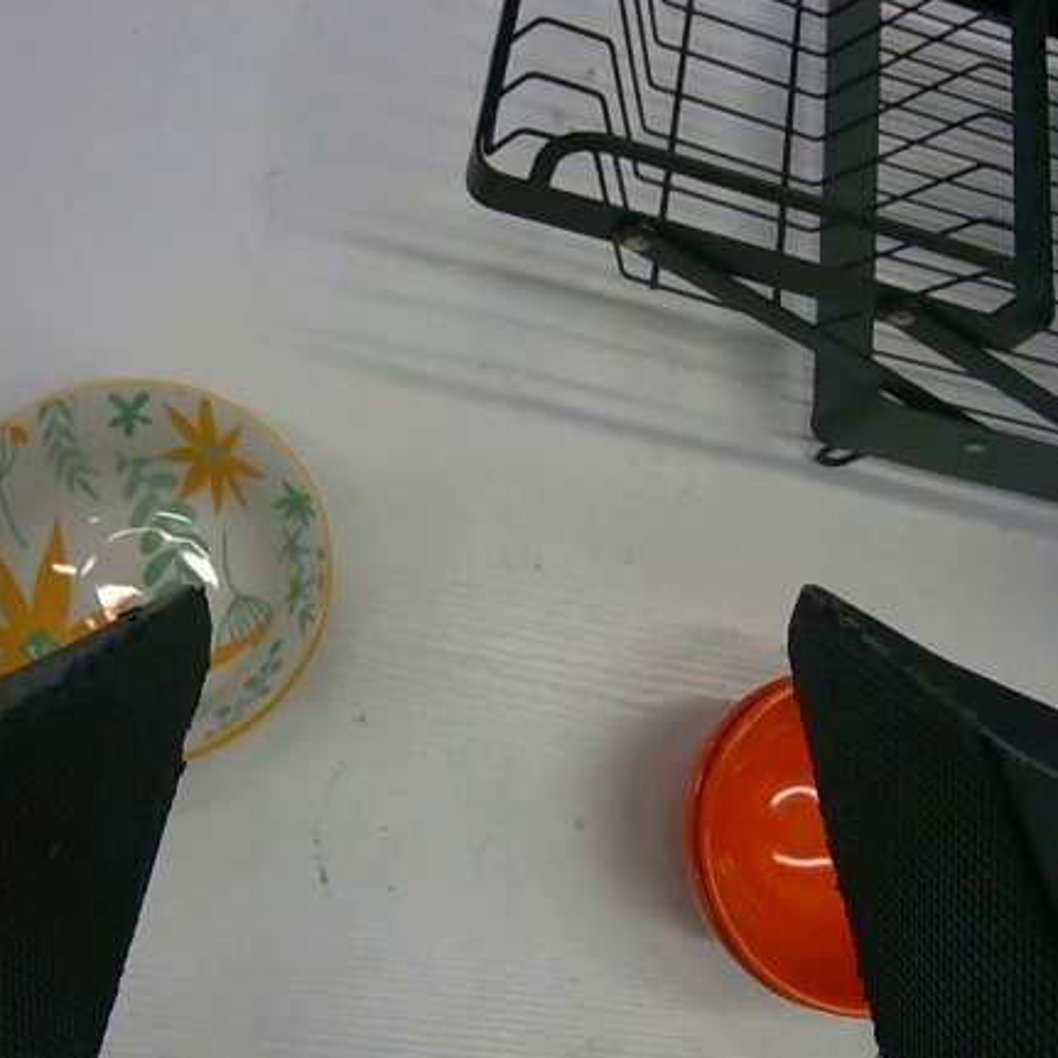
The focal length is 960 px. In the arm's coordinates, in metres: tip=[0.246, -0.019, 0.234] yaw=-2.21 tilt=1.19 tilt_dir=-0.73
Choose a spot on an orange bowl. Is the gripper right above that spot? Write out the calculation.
Orange bowl: at (757, 853)
Where the gripper would land: (372, 759)
Offset right in the picture ~ 0.136 m
Offset up in the picture ~ -0.034 m
Picture right, in the arm's axes = (cos(yaw), sin(yaw)) = (cos(-2.21), sin(-2.21)) = (-0.597, -0.803)
Picture up, in the arm's axes = (-sin(yaw), cos(yaw)) = (0.803, -0.597)
Move = offset right * picture right + offset up * picture up = 0.136 * (-0.597, -0.803) + (-0.034) * (0.803, -0.597) = (-0.108, -0.089) m
New position = tip + move = (0.246, -0.019) + (-0.108, -0.089) = (0.138, -0.108) m
Length of the move = sqrt((-0.108)**2 + (-0.089)**2) = 0.140 m
Lined up (within 0.02 m)? 0.140 >= 0.02, so no
